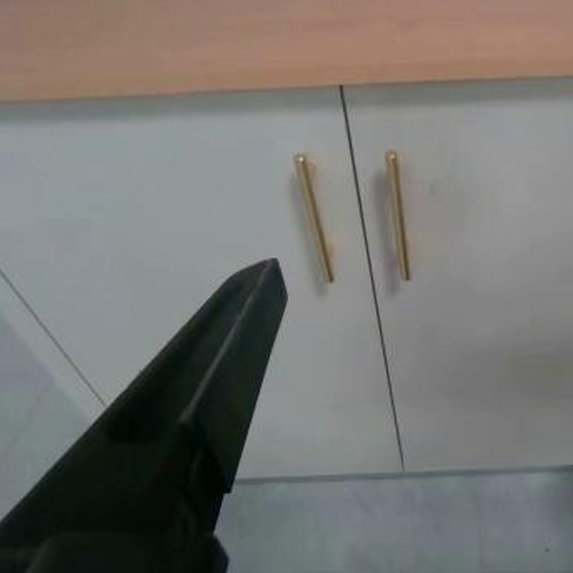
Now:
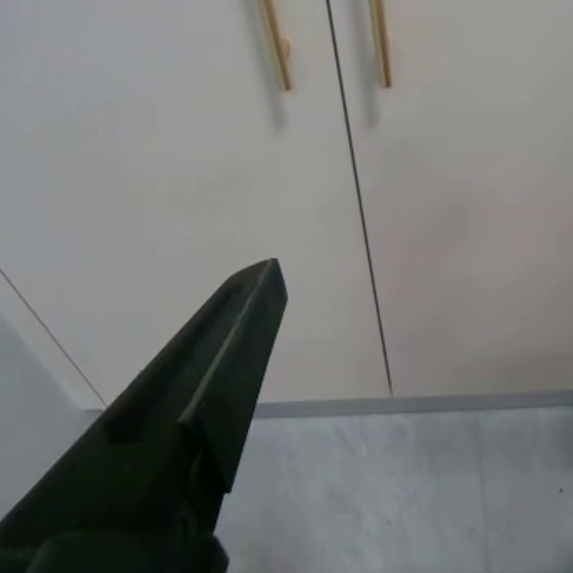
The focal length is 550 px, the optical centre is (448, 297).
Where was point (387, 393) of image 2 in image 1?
[399, 468]
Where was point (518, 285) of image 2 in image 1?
[510, 393]
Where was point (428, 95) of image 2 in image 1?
[438, 275]
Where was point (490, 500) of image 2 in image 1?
[487, 557]
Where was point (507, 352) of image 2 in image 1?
[501, 437]
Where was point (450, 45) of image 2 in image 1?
[455, 246]
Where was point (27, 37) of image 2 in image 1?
[136, 248]
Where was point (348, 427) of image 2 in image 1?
[366, 489]
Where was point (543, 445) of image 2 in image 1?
[532, 508]
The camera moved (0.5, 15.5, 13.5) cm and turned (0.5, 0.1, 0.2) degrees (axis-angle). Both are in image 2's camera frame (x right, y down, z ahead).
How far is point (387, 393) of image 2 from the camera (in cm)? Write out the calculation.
Match in image 1: (399, 468)
Lens distortion: small
Without the rotation = (399, 468) rotated by (-0.5, -0.1, -0.2) degrees = (399, 473)
Disparity in y = 473 − 393 = 80 px
Pixels from centre = 473 − 297 = 176 px
Depth = (focal length × move down − pixels from centre × move ahead) / disparity = (550 × 15.5 − 176 × 13.5) / 80 = (8525 − 2376) / 80 = 6149 / 80 = 76.9 cm
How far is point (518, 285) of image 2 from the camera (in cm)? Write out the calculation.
Match in image 1: (510, 393)
Lens distortion: small
Without the rotation = (510, 393) rotated by (-0.5, -0.1, -0.2) degrees = (509, 398)
Disparity in y = 398 − 285 = 113 px
Pixels from centre = 398 − 297 = 101 px
Depth = (focal length × move down − pixels from centre × move ahead) / disparity = (550 × 15.5 − 101 × 13.5) / 113 = (8525 − 1363.5) / 113 = 7161.5 / 113 = 63.4 cm
